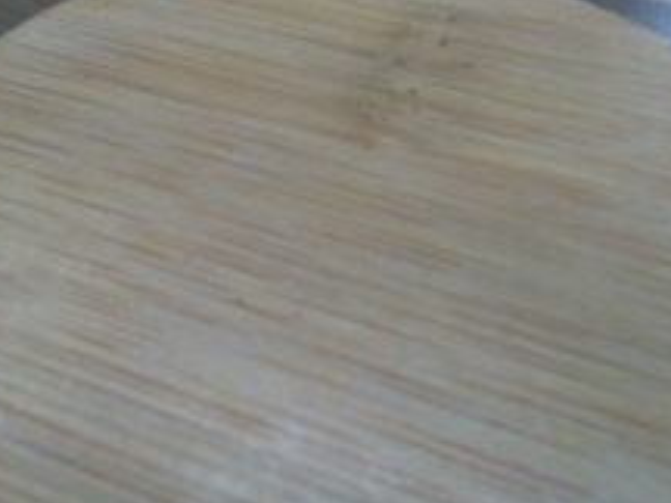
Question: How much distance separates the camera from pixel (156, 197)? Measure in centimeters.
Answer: ~7.1 centimeters

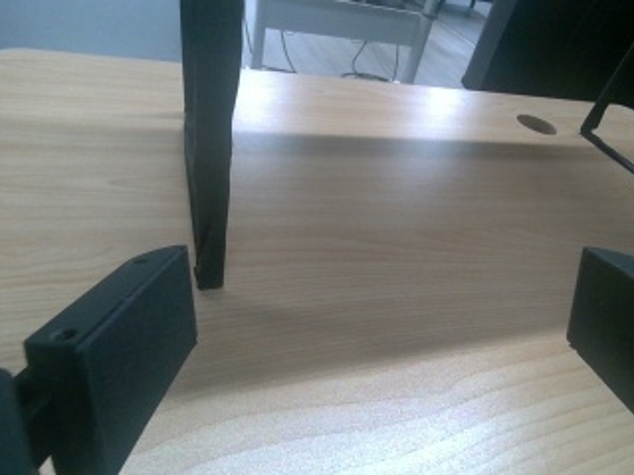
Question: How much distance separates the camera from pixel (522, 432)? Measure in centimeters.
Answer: ~18.6 centimeters

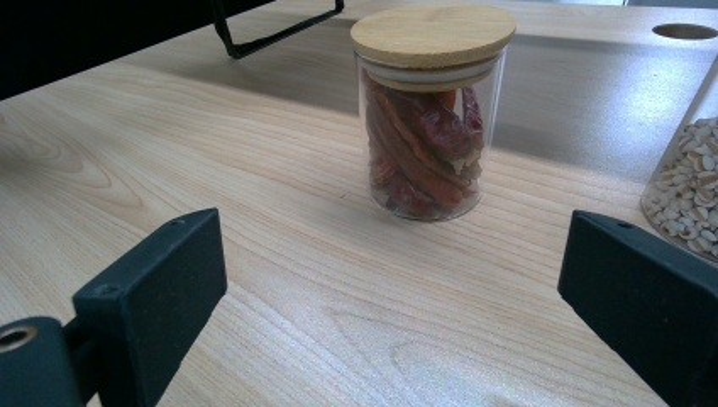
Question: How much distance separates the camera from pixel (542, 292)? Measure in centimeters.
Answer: ~14.8 centimeters

